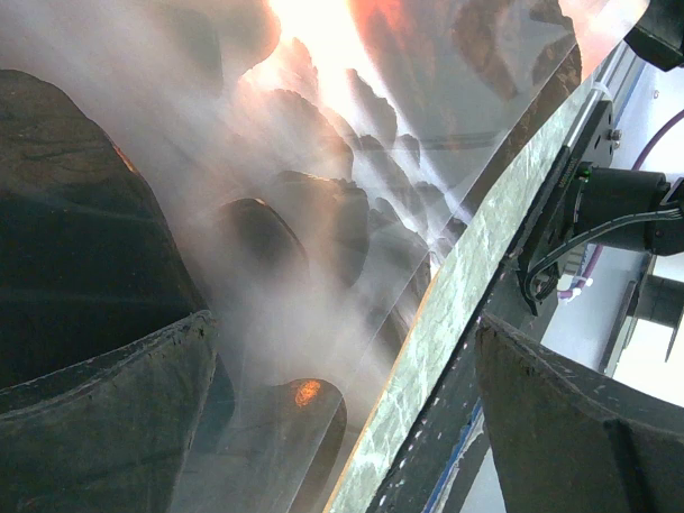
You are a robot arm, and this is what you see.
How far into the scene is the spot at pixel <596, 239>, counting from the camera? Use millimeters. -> Close to 382 millimeters.
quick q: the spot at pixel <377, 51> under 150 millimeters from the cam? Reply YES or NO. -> NO
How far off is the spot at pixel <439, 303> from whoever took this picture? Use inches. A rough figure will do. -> The camera is 11 inches from the spot at pixel <439, 303>.
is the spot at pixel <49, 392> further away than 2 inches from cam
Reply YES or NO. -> YES
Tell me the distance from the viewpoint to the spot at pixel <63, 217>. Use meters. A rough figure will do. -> Around 0.12 meters.
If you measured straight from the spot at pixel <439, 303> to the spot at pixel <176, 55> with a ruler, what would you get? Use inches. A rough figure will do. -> That's roughly 8 inches.
